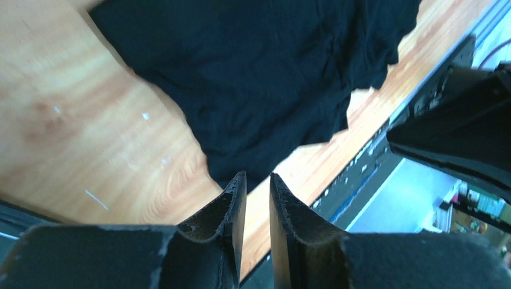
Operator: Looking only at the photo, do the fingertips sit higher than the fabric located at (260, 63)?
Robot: no
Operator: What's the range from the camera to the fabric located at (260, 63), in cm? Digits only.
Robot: 22.3
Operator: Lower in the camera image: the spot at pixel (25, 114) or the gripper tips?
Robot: the gripper tips
